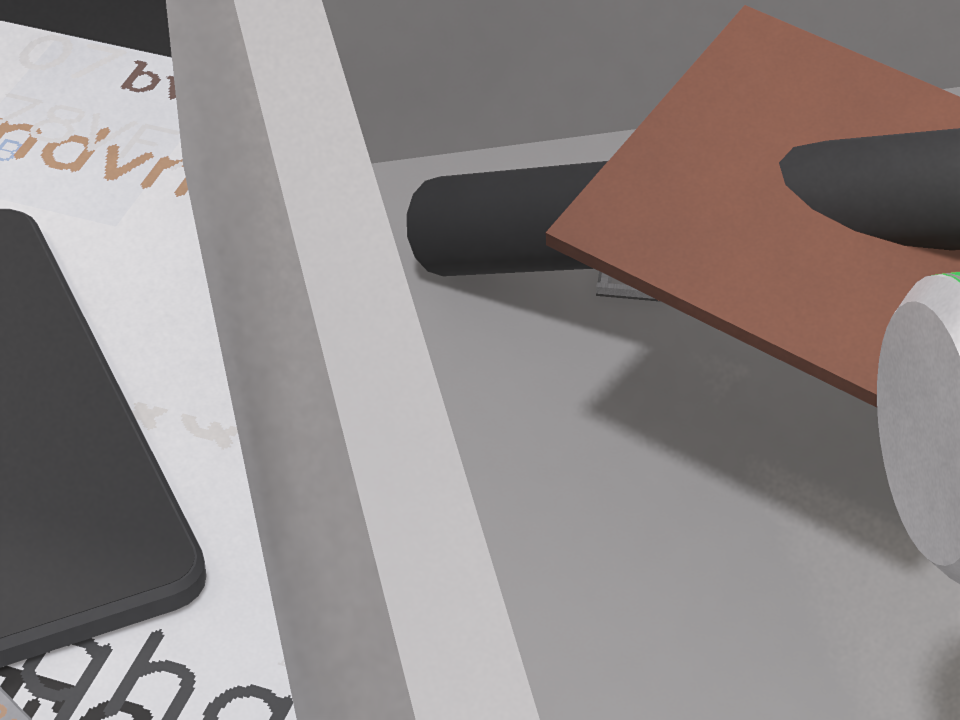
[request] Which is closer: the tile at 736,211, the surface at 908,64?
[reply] tile at 736,211
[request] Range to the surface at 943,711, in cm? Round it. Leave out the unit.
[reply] 48
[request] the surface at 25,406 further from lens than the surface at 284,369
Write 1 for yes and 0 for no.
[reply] 1
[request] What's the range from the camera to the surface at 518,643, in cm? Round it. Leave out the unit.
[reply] 49
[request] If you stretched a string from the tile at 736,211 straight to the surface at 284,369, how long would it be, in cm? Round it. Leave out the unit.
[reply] 14
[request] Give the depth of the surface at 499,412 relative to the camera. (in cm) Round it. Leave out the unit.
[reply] 55
